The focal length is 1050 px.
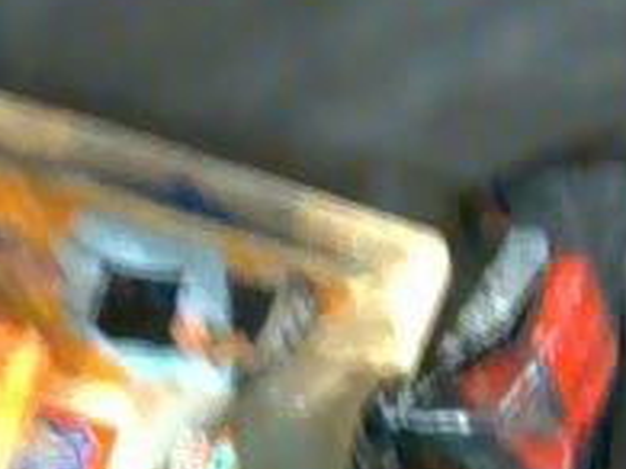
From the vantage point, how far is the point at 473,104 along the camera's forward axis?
338mm

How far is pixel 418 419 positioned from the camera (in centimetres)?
29.8

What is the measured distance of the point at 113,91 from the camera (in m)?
0.338

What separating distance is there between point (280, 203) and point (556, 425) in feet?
0.324

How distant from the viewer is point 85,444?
245mm

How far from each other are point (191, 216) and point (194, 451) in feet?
0.237

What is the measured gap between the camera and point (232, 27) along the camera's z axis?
1.120ft

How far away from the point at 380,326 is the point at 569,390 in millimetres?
55

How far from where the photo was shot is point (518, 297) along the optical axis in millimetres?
305

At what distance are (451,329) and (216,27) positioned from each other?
0.122 metres

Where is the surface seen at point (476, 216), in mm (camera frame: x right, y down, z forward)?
(49, -5, 325)

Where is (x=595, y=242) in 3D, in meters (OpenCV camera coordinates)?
(0.082, 0.003, 0.317)

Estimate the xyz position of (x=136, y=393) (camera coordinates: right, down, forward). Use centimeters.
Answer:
(-4.2, 3.8, 24.4)

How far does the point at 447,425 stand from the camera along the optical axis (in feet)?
0.973

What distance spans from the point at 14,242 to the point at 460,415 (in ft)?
0.434

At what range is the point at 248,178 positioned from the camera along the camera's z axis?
0.993 ft

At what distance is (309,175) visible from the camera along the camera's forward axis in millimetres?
331

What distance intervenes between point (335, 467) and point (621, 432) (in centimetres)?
8.5
